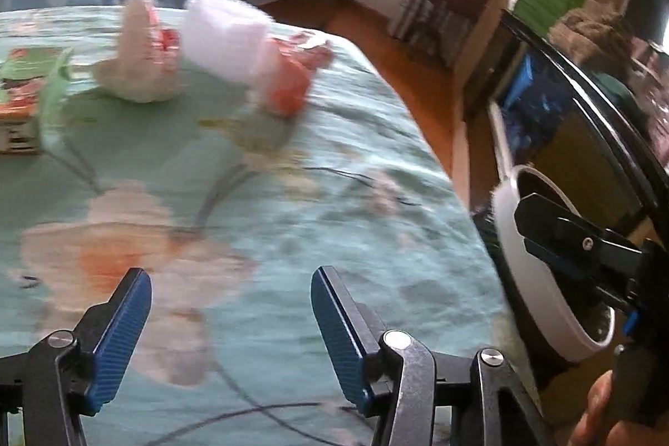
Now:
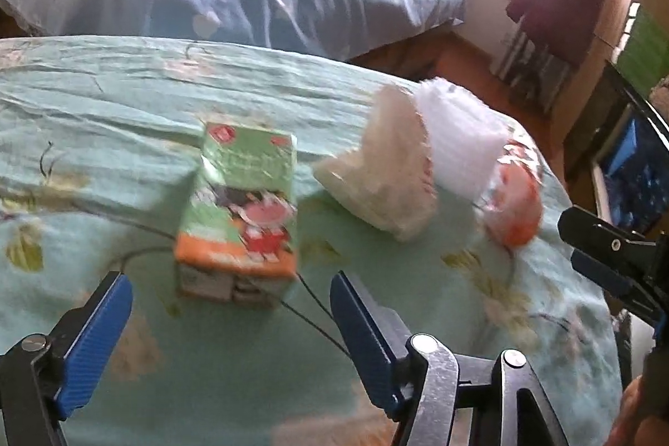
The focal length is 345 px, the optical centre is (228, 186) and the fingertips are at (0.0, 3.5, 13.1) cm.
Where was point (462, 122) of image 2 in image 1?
[217, 19]
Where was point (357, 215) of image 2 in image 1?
[120, 96]
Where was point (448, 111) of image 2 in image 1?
[204, 13]
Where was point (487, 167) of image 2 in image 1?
[251, 53]
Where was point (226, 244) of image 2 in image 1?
out of view
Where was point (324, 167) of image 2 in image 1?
[97, 69]
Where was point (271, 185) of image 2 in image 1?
[40, 74]
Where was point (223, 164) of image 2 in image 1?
[14, 69]
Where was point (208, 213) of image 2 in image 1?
out of view
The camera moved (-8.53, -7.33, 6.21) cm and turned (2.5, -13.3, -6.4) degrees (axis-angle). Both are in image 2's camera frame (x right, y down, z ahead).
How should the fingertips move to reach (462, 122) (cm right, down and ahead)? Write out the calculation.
Same point in image 1: (217, 19)
Lens distortion: too large to triangulate
Estimated depth ≈ 17.6 cm
Right of the camera ≈ 14.6 cm
Down from the camera ≈ -4.0 cm
From the fingertips = (right, down, depth) − fingertips = (14.6, -4.0, 17.6) − (0.0, 3.5, 13.1) = (14.6, -7.5, 4.5) cm
Between the fingers? no
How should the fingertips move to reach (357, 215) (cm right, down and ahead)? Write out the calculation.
Same point in image 1: (120, 96)
Lens distortion: too large to triangulate
Estimated depth ≈ 17.1 cm
Right of the camera ≈ 6.8 cm
Down from the camera ≈ 1.5 cm
From the fingertips = (right, down, depth) − fingertips = (6.8, 1.5, 17.1) − (0.0, 3.5, 13.1) = (6.8, -2.0, 4.0) cm
Between the fingers? no
